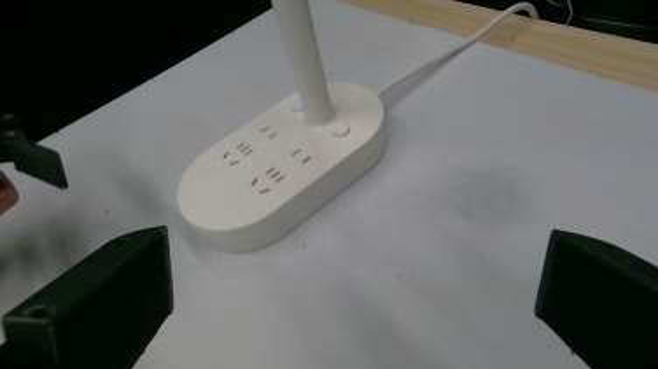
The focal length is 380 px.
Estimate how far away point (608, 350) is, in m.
0.074
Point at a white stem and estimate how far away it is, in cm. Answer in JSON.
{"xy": [307, 58], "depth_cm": 25.4}
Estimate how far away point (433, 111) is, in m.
0.325
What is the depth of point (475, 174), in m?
0.272
